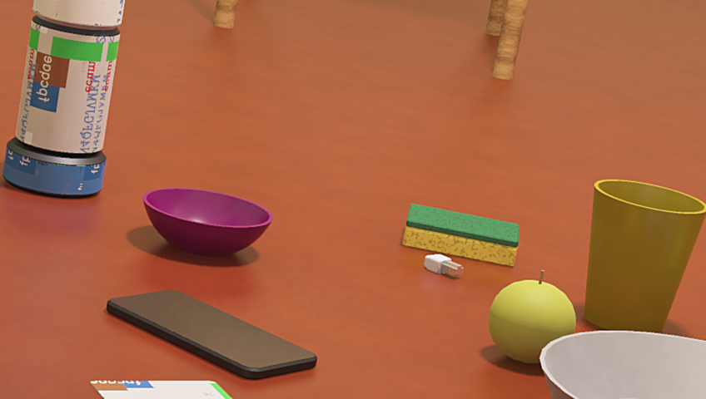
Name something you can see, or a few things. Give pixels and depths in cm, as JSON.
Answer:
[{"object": "can", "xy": [52, 172], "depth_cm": 163.0}, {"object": "phone", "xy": [212, 334], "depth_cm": 134.3}]

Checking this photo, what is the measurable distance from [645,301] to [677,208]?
94 millimetres

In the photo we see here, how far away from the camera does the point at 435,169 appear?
2005 mm

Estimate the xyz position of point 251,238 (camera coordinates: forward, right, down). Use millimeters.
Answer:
(1547, -80, 31)

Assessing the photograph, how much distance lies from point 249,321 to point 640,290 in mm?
326

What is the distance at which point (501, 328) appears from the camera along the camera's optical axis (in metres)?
1.41

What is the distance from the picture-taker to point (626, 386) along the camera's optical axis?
138.5 centimetres

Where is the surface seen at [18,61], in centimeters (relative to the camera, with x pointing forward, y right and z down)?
(215.5, -36.8, -15.2)

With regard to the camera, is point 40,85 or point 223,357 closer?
point 223,357

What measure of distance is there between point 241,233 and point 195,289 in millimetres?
86

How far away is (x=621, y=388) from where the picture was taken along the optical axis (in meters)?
1.38

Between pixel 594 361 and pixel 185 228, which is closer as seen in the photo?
pixel 594 361

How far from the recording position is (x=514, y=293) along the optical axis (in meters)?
1.42

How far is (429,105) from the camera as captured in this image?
2.34 metres

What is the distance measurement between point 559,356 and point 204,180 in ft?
1.78

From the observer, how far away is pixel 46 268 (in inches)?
57.03

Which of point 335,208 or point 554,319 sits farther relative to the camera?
point 335,208

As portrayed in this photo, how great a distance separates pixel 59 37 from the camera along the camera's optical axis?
1.61 m
